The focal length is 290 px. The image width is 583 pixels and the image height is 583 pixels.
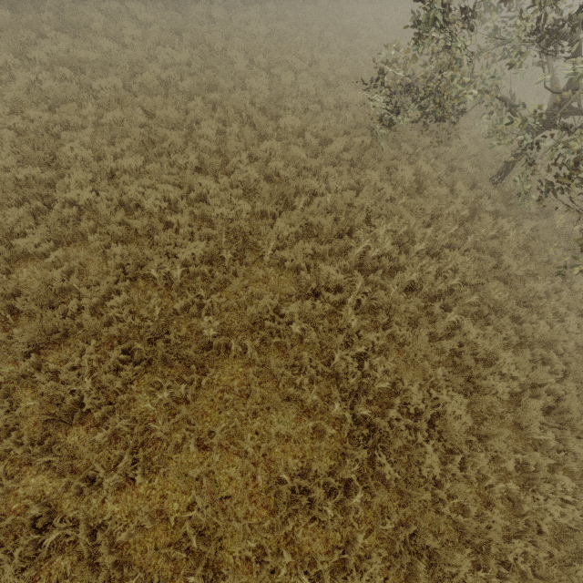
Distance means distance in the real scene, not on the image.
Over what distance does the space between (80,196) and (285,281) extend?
502 cm

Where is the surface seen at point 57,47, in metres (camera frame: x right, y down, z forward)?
(-8.00, -8.35, 9.98)

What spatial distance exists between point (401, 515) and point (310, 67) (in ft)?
51.9

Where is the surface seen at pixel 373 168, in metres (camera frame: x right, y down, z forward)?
(2.77, -4.16, 9.89)

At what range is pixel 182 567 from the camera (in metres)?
3.97

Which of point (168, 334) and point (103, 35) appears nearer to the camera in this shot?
point (168, 334)

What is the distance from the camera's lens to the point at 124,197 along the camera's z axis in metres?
6.95

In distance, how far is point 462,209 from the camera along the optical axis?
885cm

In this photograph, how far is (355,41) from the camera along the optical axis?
631 inches

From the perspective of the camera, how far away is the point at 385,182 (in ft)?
30.7

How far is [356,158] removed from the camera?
983cm

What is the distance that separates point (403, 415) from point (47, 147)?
10.4 meters

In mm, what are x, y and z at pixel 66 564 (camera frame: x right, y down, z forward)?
(-2938, 3555, 3799)

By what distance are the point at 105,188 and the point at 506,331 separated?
1022 cm

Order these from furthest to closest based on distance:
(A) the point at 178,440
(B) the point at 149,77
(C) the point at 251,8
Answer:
1. (C) the point at 251,8
2. (B) the point at 149,77
3. (A) the point at 178,440

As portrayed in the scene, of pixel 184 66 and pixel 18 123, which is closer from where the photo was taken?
pixel 18 123

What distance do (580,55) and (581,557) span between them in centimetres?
1069

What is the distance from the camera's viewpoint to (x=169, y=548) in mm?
3854

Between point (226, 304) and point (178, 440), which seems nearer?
point (178, 440)

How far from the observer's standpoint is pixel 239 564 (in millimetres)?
4094

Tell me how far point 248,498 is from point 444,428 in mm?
3650

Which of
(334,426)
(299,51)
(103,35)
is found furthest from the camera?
(299,51)

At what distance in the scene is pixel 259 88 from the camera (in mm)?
11273
